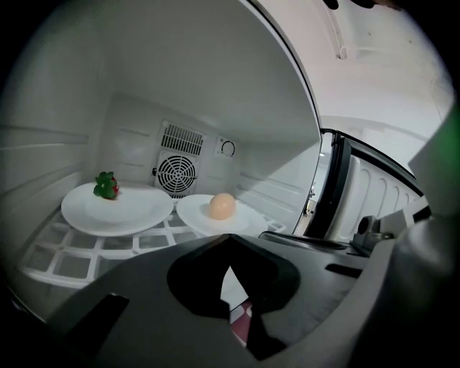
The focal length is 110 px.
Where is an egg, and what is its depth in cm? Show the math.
Position in the image: (223, 205)
Edge pixels: (222, 193), (222, 219)
Size in pixels = 219 - 193 = 26 px
Actual size ≈ 3.9 cm
Distance = focal length × actual size / size in pixels = 110 × 3.9 / 26 = 16.5 cm
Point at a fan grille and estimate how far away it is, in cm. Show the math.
Position in the image: (176, 172)
Edge pixels: (159, 179), (194, 168)
Size in pixels = √((194 - 159)² + (179 - 168)²) = 37 px
Actual size ≈ 7.7 cm
Distance = focal length × actual size / size in pixels = 110 × 7.7 / 37 = 22.9 cm
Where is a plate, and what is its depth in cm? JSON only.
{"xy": [139, 207], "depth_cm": 11.8}
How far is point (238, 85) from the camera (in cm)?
9.9
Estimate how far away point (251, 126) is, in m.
0.196
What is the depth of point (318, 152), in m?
0.176
